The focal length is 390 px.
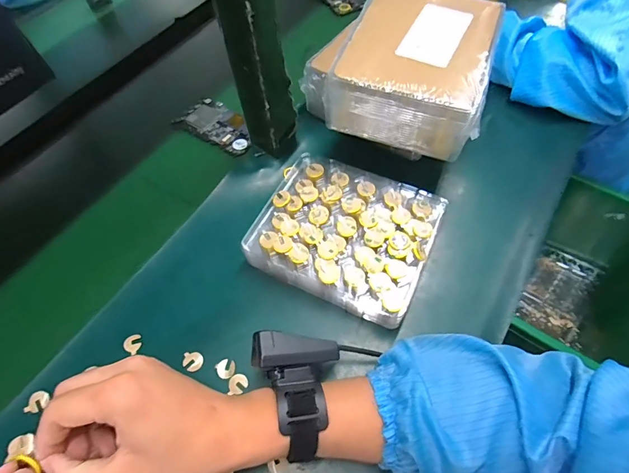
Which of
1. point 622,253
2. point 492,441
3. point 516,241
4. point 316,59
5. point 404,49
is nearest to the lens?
point 492,441

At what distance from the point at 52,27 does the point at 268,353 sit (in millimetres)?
848

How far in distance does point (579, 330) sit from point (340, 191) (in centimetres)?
53.6

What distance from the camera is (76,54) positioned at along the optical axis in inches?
31.49

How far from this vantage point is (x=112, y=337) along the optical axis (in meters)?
0.381

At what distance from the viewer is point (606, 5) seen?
0.459 meters

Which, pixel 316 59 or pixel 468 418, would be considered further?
pixel 316 59

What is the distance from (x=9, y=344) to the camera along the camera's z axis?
0.417 m

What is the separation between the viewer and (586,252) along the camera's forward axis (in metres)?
0.757

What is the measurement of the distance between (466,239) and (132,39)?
832 mm

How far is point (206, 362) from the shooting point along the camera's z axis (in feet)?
1.215

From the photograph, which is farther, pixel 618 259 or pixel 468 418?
pixel 618 259

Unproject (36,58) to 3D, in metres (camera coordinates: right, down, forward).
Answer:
(-0.379, -0.242, 0.526)

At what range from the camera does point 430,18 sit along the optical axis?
394mm

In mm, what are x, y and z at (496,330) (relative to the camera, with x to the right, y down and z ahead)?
(177, 91, 374)

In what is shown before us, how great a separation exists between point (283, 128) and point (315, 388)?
30.1 cm

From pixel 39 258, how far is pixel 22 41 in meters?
0.304

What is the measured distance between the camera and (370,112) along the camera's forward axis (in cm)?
38.7

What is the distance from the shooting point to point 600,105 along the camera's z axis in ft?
1.609

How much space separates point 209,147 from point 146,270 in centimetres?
20.6

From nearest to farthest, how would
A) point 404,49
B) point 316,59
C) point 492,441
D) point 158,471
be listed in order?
point 158,471 < point 492,441 < point 404,49 < point 316,59

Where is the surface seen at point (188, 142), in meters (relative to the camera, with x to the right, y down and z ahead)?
(-0.176, -0.131, 0.538)

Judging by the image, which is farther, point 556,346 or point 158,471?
point 556,346
